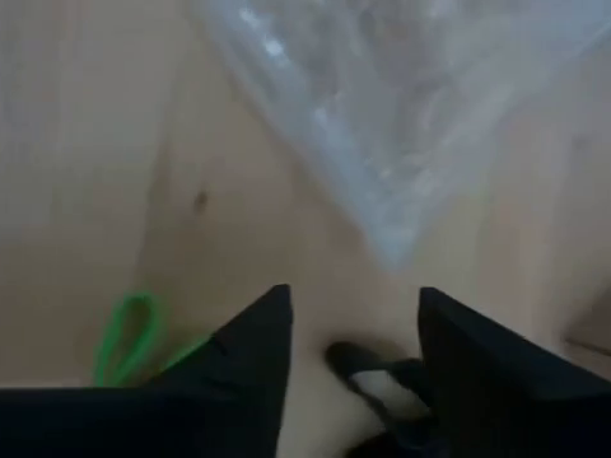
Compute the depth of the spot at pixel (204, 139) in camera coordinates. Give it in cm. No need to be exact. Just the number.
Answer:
13
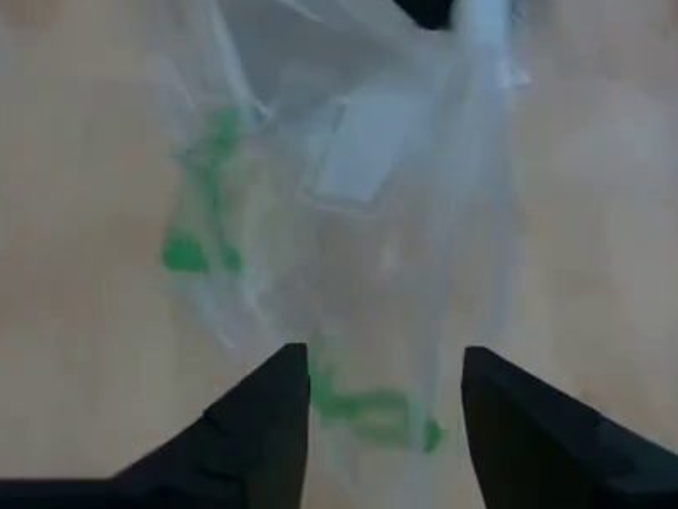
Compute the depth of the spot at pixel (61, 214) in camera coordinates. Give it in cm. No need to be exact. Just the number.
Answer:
22
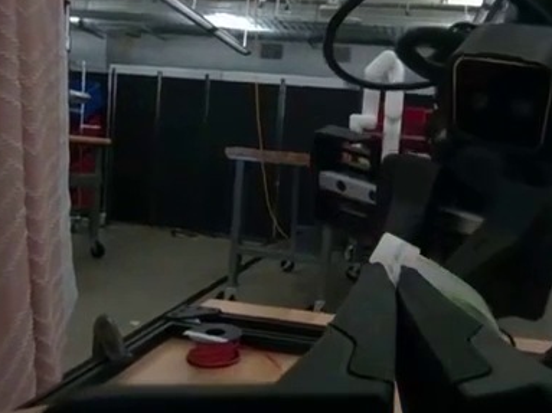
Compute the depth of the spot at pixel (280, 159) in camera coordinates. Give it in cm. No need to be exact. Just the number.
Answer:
283
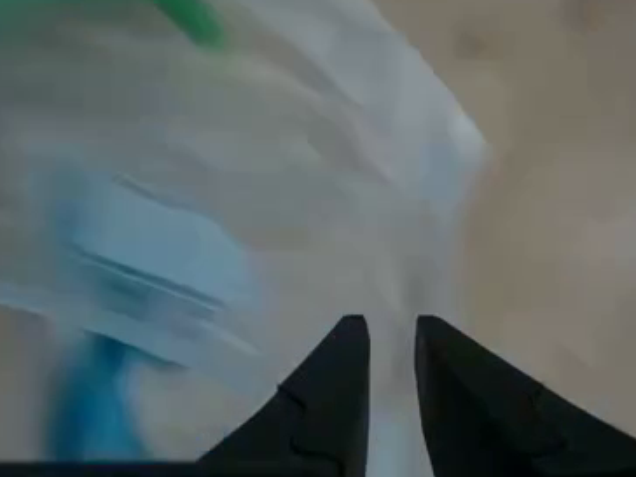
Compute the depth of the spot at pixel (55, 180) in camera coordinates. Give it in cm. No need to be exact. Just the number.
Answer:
15
